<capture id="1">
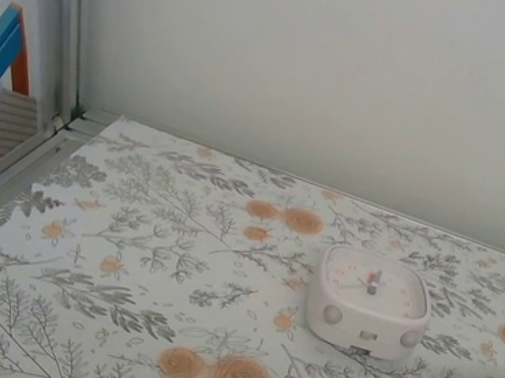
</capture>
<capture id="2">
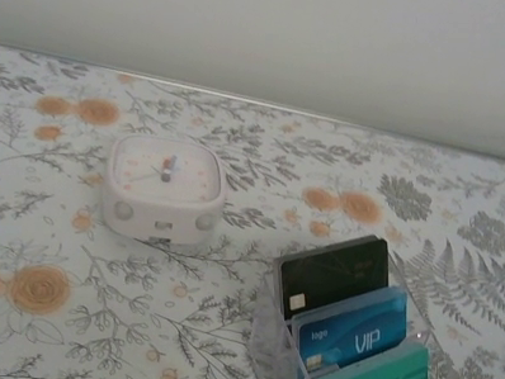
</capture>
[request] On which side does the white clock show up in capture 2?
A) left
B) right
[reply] A)
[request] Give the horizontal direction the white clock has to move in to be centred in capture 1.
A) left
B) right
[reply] A)
